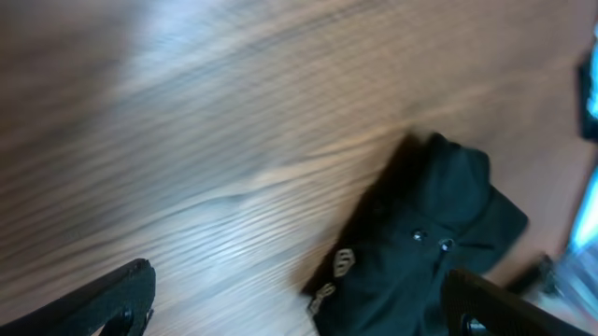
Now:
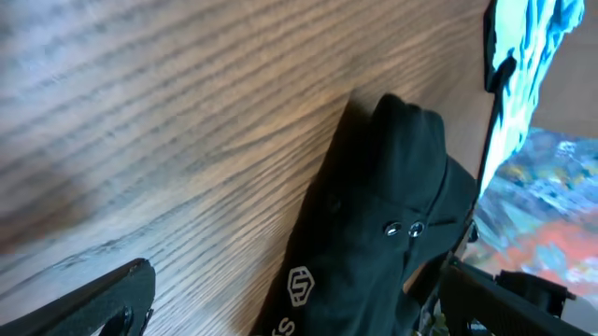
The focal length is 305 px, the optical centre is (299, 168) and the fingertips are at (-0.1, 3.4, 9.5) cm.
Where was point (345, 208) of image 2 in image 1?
[387, 213]
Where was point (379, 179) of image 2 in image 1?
[416, 196]
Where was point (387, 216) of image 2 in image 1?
[416, 224]
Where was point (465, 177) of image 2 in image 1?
[512, 214]
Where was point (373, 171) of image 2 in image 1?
[411, 188]
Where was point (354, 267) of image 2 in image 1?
[384, 256]
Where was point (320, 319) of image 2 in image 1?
[352, 289]
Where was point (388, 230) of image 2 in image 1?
[415, 234]
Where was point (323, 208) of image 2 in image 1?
[371, 209]
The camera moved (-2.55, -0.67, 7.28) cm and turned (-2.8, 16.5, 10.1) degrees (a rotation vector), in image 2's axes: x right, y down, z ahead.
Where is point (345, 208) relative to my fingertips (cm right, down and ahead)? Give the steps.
Same point in image 1: (387, 213)
Lens distortion: small
Without the rotation = (387, 213) rotated by (2.8, -16.5, -10.1) degrees = (302, 188)
Disparity in x = 302 − 345 = -43 px
Pixels from centre = 302 − 299 = 3 px
Depth = (focal length × move right − pixels from centre × move ahead) / disparity = (305 × (-2.55) − 3 × 7.28) / (-43) = (-777.75 − 21.84) / (-43) = -799.59 / (-43) = 18.6 cm
Right of the camera = (x − centre x) × depth / focal length = (345 − 299) × 18.6 / 305 = 2.8 cm
Down from the camera = (y − centre y) × depth / focal length = (208 − 168) × 18.6 / 305 = 2.4 cm
From the fingertips = (right, down, depth) − fingertips = (2.8, 2.4, 18.6) − (-0.1, 3.4, 9.5) = (2.9, -1.0, 9.1) cm
Between the fingers? no
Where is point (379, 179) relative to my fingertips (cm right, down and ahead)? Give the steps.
Same point in image 1: (416, 196)
Lens distortion: small
Without the rotation = (416, 196) rotated by (2.8, -16.5, -10.1) degrees = (325, 168)
Disparity in x = 325 − 379 = -54 px
Pixels from centre = 325 − 299 = 26 px
Depth = (focal length × move right − pixels from centre × move ahead) / disparity = (305 × (-2.55) − 26 × 7.28) / (-54) = (-777.75 − 189.28) / (-54) = -967.03 / (-54) = 17.9 cm
Right of the camera = (x − centre x) × depth / focal length = (379 − 299) × 17.9 / 305 = 4.7 cm
Down from the camera = (y − centre y) × depth / focal length = (179 − 168) × 17.9 / 305 = 0.6 cm
From the fingertips = (right, down, depth) − fingertips = (4.7, 0.6, 17.9) − (-0.1, 3.4, 9.5) = (4.8, -2.8, 8.4) cm
Between the fingers? no
